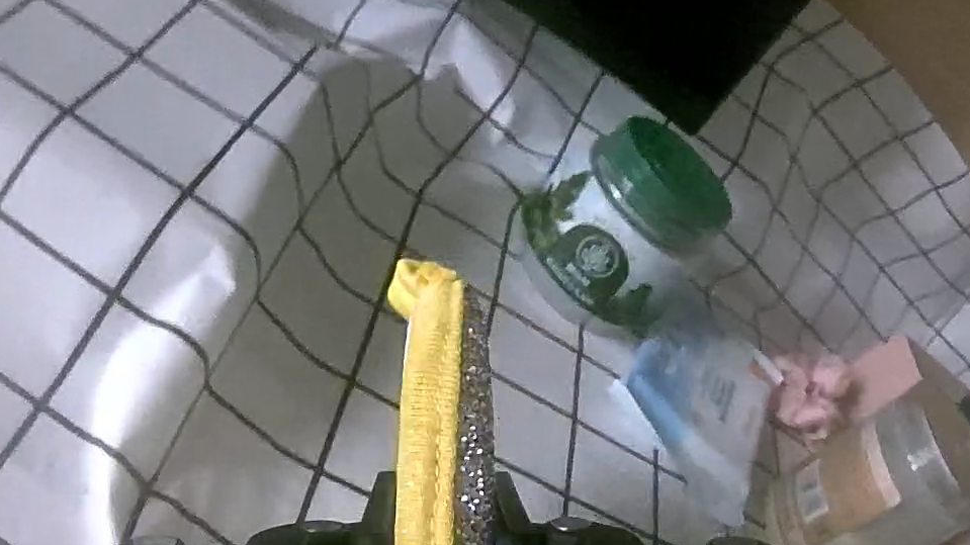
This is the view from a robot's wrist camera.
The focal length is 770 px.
* **required jaw opening for the green-lidded jar at 623,218:** 72mm
* **the green-lidded jar at 623,218 z-depth:** 310mm
* **the pink scrunchie at 808,400 camera range:** 392mm
